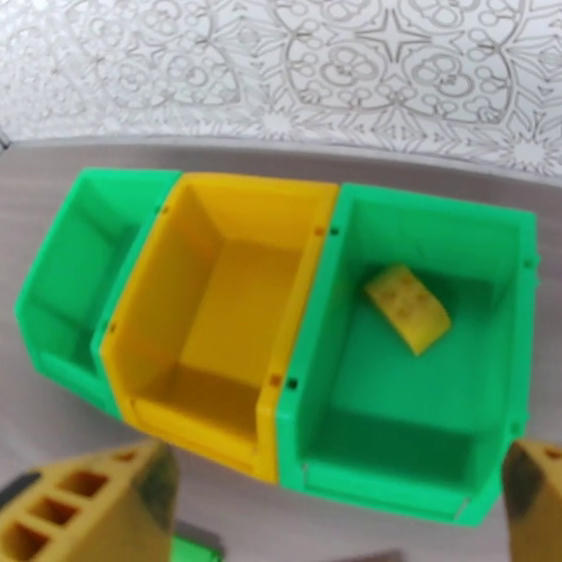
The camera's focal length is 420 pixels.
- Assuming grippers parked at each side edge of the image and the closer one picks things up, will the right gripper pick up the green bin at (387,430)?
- Yes.
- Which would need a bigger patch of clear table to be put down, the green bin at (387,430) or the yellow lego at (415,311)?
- The green bin.
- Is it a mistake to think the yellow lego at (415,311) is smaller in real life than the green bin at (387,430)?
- No.
